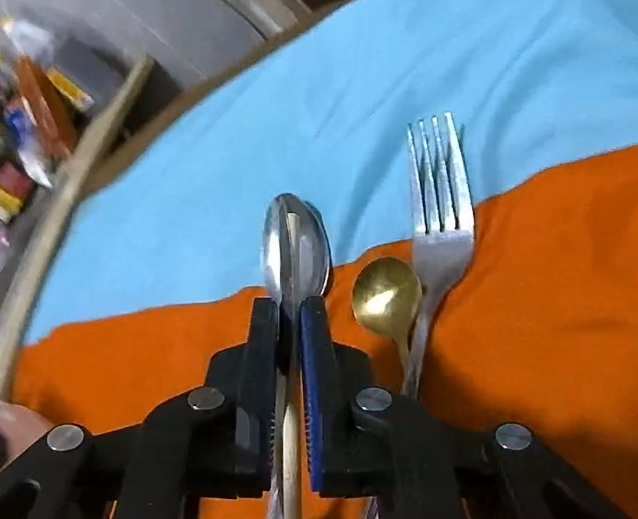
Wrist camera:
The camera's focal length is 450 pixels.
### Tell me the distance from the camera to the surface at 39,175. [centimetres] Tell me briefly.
That's 70.5 cm.

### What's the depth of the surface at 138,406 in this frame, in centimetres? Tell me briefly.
Roughly 22.3 cm from the viewpoint.

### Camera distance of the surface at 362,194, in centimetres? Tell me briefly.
That's 19.2 cm.

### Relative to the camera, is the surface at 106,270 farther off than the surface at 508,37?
yep

